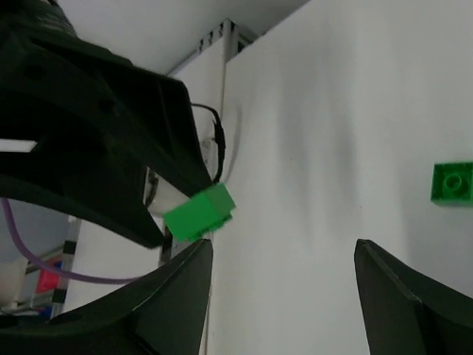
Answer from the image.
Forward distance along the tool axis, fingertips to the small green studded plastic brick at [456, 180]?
4.6 in.
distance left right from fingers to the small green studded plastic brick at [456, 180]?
5.3 in right.
